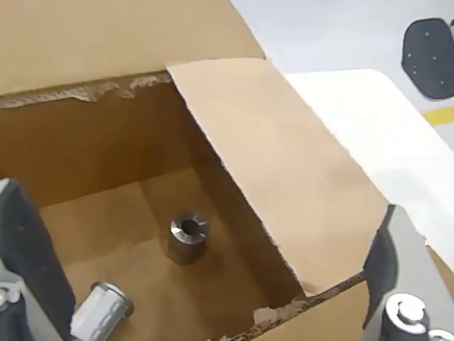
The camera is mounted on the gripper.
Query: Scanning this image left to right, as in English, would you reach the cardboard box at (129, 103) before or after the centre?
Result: before
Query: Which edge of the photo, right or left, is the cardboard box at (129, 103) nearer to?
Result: left
